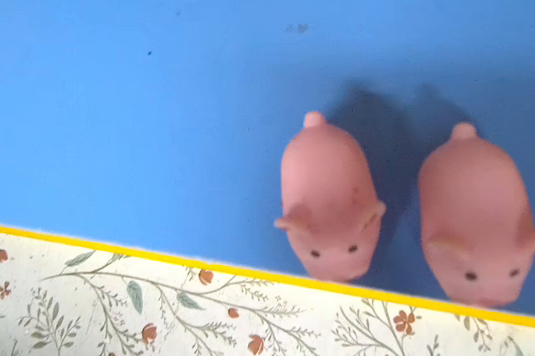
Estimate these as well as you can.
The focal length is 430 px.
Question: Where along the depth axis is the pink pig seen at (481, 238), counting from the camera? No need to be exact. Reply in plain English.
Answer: The pink pig seen at (481, 238) sits 12 cm from the camera.

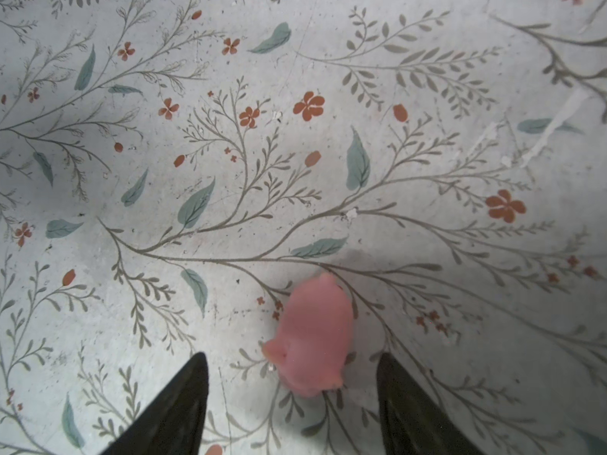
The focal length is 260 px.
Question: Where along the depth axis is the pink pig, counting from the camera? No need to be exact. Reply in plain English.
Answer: The pink pig sits 10 cm from the camera.

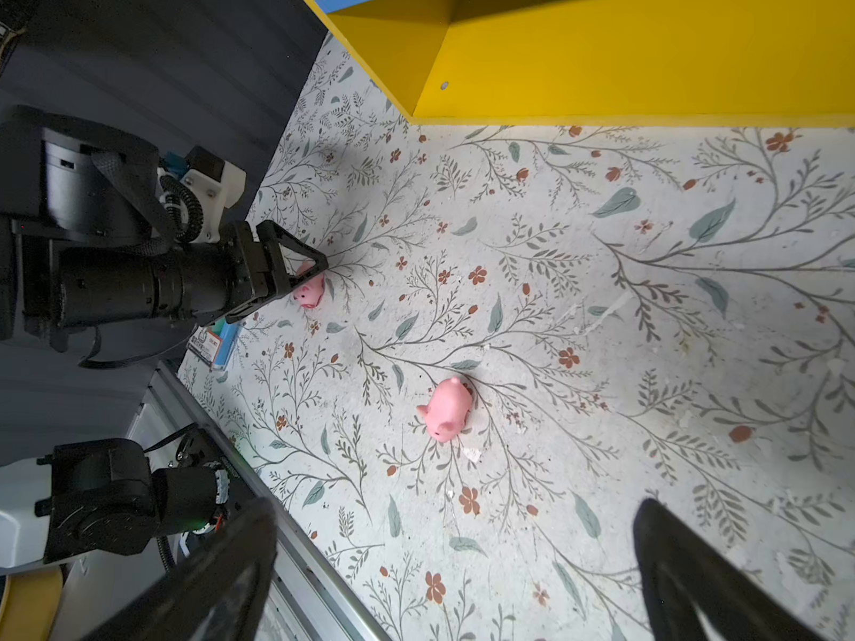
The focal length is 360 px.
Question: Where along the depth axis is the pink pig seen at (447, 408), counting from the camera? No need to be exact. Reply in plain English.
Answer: The pink pig seen at (447, 408) sits 27 cm from the camera.

